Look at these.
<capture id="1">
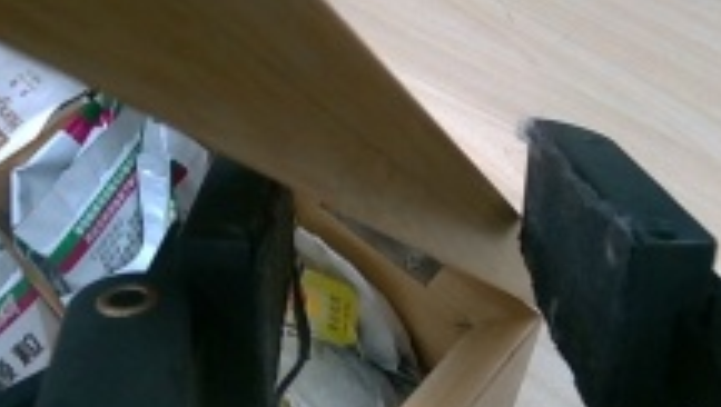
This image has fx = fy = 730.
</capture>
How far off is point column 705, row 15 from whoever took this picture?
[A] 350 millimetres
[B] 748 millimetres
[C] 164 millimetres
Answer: A
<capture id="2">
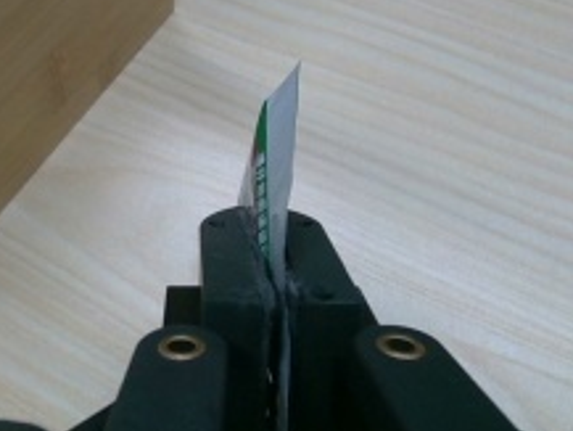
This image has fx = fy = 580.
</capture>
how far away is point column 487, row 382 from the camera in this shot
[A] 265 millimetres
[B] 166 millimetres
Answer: B
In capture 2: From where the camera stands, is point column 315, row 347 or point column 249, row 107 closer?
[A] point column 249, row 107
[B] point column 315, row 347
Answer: B
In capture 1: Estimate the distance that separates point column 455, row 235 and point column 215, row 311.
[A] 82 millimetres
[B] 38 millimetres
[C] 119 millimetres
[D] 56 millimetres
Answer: B
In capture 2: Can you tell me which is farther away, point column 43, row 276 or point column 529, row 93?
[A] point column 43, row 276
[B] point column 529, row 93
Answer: B
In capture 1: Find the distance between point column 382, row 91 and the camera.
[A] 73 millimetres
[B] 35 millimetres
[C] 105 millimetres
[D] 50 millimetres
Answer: A
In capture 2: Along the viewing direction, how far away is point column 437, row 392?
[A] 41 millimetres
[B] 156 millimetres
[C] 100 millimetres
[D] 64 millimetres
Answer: D
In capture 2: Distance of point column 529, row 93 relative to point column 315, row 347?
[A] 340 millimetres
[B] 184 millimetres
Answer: B
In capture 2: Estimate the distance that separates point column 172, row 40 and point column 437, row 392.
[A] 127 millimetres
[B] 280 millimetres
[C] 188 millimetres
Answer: C
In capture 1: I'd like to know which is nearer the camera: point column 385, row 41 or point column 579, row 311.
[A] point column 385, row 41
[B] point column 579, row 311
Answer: B
